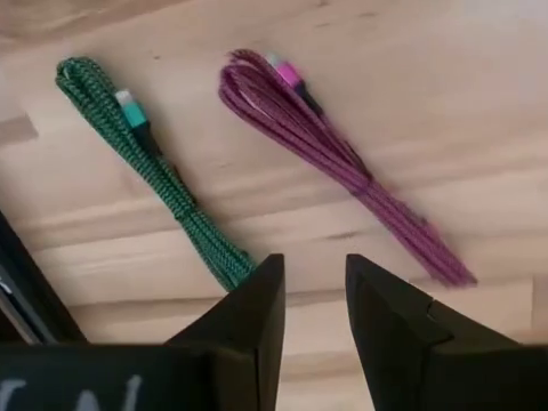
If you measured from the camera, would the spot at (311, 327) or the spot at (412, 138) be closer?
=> spot at (412, 138)
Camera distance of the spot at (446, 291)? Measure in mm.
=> 214
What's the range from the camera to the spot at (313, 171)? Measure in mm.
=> 192
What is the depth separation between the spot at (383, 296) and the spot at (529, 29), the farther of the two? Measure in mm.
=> 74
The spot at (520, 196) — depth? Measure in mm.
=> 183
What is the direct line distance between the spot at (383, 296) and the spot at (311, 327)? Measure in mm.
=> 176
